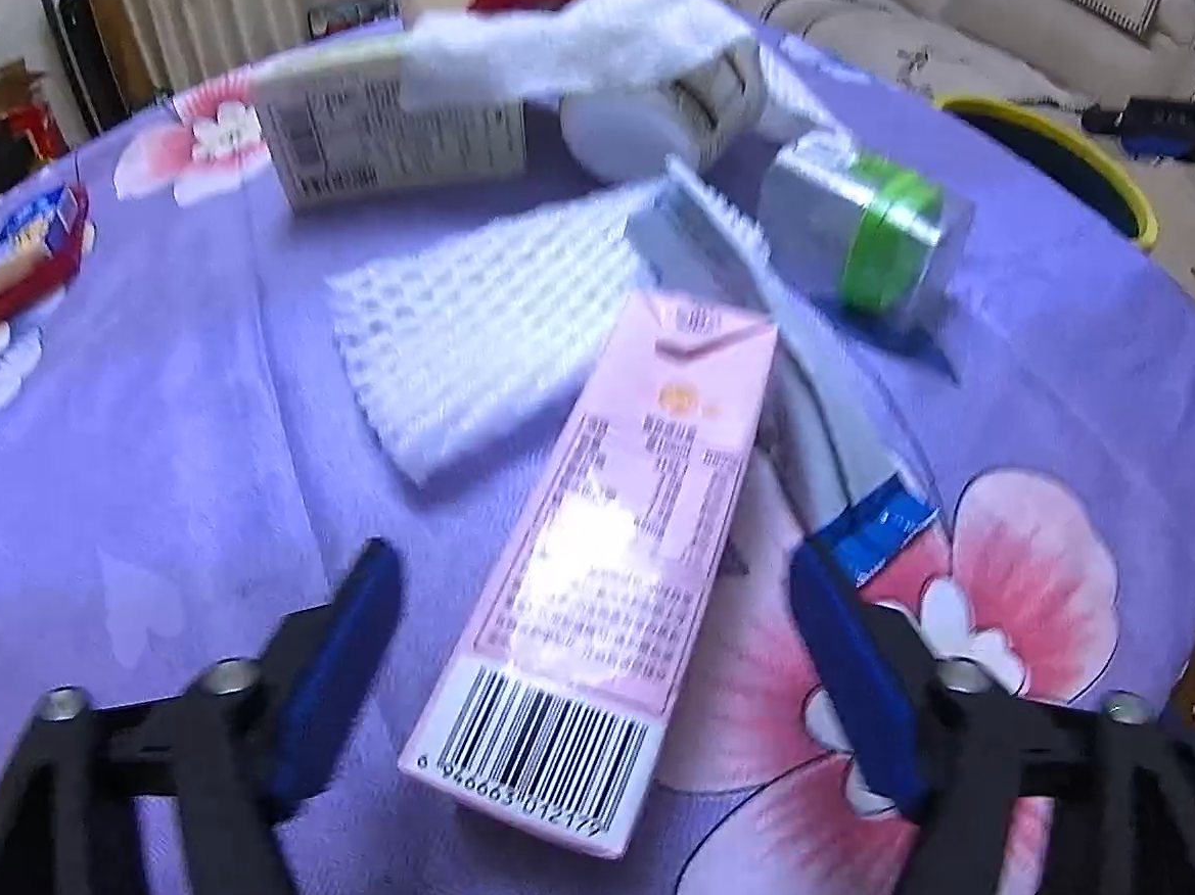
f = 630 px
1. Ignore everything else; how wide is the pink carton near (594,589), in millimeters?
roughly 37 mm
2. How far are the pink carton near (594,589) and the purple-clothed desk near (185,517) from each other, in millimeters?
Roughly 143 mm in a straight line.
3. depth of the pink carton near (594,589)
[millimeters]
Its depth is about 106 mm.
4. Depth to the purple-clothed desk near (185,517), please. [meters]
About 0.168 m from the camera.
